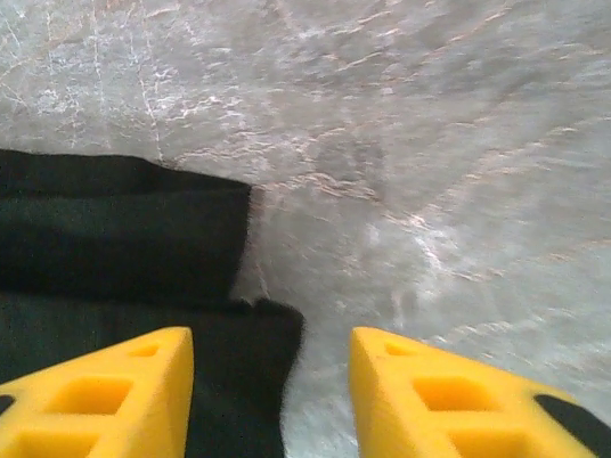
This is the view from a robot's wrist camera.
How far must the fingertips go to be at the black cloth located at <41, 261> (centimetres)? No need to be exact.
roughly 8 centimetres
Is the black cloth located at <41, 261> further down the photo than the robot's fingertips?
no
